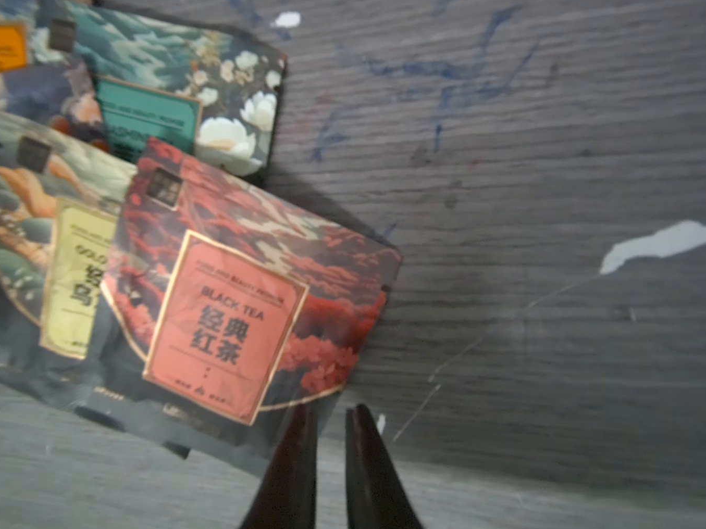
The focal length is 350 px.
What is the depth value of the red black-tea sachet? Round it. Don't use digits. Nine centimetres
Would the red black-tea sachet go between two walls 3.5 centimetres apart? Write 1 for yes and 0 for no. 0
